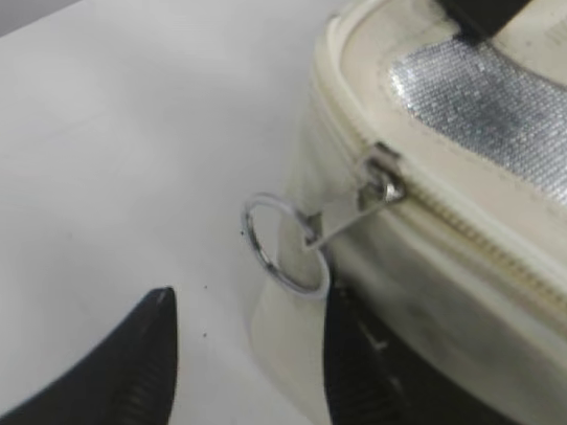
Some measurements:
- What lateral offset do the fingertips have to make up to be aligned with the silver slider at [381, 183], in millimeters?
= right: 24
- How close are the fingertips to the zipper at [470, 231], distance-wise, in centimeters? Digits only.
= 5.5
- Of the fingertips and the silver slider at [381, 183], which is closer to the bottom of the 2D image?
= the fingertips
